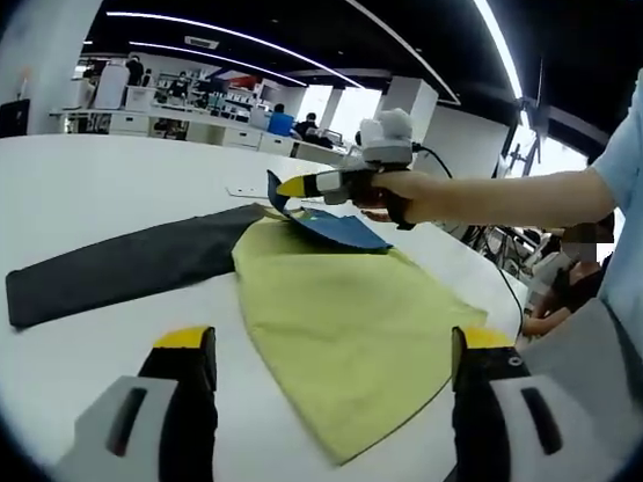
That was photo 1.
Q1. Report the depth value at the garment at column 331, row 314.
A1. 26.9 cm

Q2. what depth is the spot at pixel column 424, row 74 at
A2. 343.1 cm

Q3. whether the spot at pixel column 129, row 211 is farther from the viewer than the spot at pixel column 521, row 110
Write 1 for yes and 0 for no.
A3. 0

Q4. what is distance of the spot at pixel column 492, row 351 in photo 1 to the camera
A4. 7.3 cm

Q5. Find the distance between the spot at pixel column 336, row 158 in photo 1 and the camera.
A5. 302.0 cm

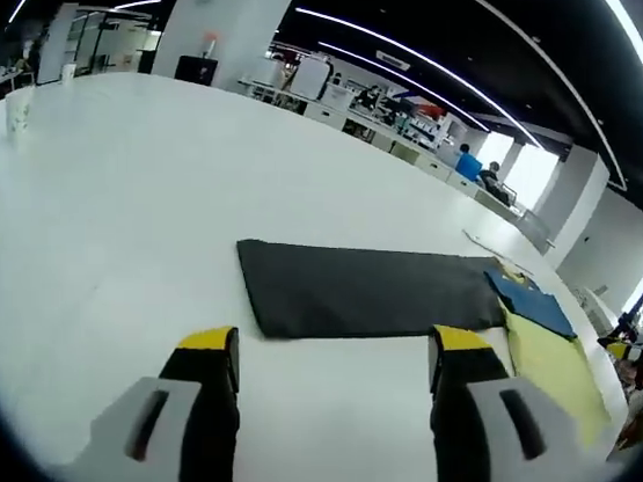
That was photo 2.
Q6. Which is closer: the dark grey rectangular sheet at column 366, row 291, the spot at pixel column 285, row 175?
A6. The dark grey rectangular sheet at column 366, row 291

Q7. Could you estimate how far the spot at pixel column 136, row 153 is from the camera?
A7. 24.0 cm

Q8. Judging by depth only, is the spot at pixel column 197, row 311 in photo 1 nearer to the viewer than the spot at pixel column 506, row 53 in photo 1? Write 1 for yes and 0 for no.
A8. 1

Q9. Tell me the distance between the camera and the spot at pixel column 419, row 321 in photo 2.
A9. 19.9 cm

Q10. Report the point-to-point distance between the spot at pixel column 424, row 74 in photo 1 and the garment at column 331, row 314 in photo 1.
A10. 482.2 cm

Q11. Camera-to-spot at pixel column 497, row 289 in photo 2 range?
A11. 29.8 cm

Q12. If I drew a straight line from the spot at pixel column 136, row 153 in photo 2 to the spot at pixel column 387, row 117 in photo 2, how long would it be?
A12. 599.9 cm

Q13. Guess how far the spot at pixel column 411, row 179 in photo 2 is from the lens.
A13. 69.5 cm

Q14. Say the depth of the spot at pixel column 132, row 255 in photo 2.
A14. 13.8 cm

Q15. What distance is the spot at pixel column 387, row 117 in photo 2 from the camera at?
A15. 519.3 cm

